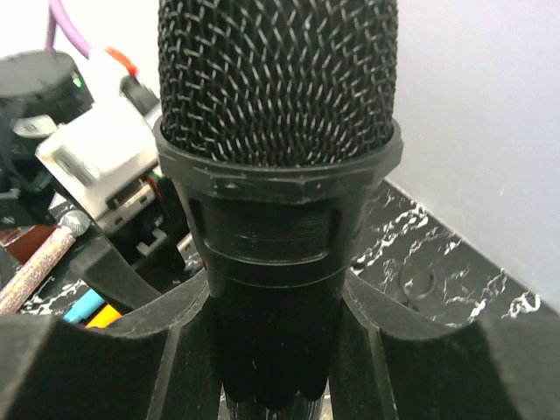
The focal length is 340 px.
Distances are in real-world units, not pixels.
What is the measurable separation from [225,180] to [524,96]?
1.542 ft

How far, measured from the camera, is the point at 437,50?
18.21 inches

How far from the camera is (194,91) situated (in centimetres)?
5.7

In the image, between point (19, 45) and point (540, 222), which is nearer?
point (540, 222)

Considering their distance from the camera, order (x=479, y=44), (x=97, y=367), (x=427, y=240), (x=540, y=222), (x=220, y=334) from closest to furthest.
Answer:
(x=97, y=367)
(x=220, y=334)
(x=479, y=44)
(x=540, y=222)
(x=427, y=240)

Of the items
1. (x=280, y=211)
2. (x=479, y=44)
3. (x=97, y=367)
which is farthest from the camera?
(x=479, y=44)

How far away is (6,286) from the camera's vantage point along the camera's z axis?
2.002 feet

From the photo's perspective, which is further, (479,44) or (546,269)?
(546,269)

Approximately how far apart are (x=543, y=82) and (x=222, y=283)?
45.2cm

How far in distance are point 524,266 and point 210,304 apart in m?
0.575

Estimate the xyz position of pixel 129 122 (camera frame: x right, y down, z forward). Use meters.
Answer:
(-0.077, -0.047, 0.174)

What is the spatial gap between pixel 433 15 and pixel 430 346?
518mm

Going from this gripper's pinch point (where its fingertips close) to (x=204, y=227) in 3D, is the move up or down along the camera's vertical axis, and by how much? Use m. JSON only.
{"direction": "up", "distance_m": 0.017}

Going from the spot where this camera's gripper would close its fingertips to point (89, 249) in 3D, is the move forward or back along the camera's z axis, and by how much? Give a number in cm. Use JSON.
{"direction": "forward", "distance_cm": 4.0}

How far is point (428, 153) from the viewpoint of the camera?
56.9 cm

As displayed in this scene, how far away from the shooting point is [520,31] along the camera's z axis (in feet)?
1.212

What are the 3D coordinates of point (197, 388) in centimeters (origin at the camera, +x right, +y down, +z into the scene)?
(-1.9, 4.0, 7.7)

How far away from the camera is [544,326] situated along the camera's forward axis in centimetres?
3.4

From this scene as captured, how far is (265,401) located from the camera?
0.104m

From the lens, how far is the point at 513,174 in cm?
45.8

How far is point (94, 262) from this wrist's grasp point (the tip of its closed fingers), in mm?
107

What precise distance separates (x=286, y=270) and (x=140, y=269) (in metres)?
0.185

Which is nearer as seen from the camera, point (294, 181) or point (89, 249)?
point (294, 181)

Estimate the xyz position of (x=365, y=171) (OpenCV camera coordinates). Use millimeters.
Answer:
(15, -8, 61)

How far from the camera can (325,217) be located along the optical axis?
6.5 centimetres

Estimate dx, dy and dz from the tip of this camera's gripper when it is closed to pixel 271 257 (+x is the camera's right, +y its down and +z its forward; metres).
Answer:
(0.000, -0.011, -0.078)

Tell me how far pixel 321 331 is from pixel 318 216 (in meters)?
0.042
